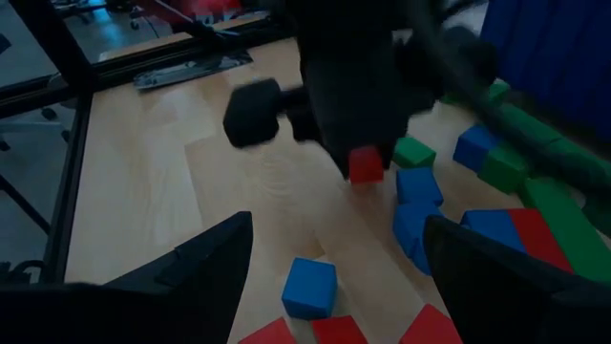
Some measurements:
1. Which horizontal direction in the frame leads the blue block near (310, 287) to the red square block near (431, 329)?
Right
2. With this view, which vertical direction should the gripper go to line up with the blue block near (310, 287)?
Down
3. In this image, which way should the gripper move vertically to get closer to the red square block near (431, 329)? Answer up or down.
Down
